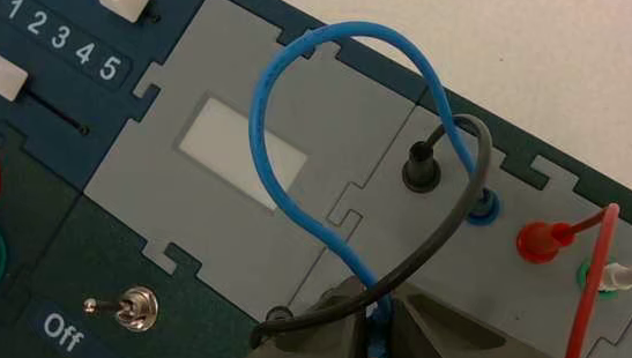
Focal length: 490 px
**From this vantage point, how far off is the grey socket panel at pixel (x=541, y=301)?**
Somewhere near 15.9 centimeters.

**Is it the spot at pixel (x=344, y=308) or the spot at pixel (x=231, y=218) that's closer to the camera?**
The spot at pixel (x=344, y=308) is in front.

